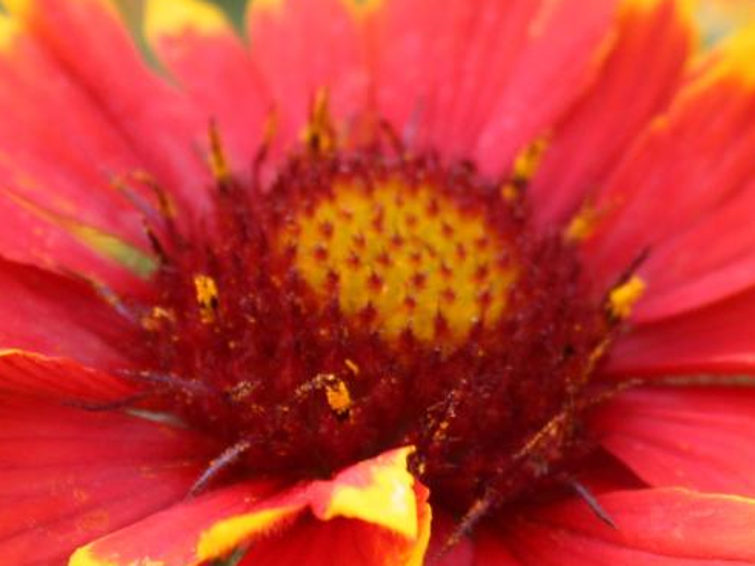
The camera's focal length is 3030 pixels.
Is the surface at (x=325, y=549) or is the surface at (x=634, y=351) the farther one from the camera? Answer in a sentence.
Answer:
The surface at (x=634, y=351) is the farther one.
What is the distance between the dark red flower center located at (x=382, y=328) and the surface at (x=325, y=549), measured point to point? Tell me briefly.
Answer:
About 2.1 cm, straight-line.
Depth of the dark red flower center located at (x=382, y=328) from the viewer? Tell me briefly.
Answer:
About 17.6 cm from the camera.
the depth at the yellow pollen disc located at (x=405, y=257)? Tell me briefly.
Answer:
17.8 cm or so.
